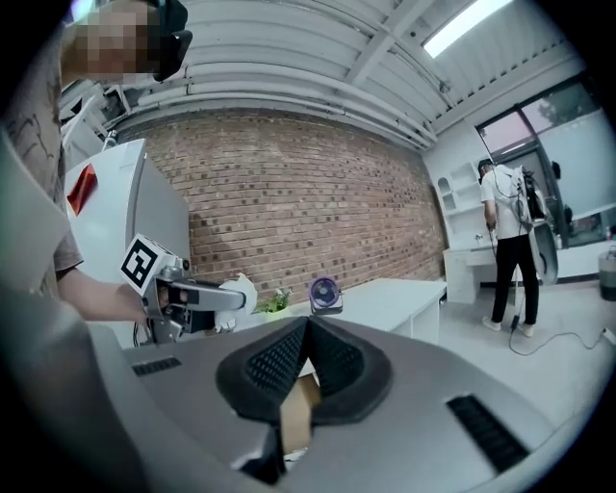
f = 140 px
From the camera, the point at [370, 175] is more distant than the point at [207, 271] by 57.9 centimetres.
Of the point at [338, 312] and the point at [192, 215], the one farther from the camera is the point at [192, 215].
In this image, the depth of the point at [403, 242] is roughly 142.5 centimetres.
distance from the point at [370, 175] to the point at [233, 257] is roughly 148.5 centimetres
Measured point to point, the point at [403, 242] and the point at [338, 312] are 121.7 centimetres apart.
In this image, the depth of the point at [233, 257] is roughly 86.2 centimetres.
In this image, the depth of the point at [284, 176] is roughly 104.6 centimetres.
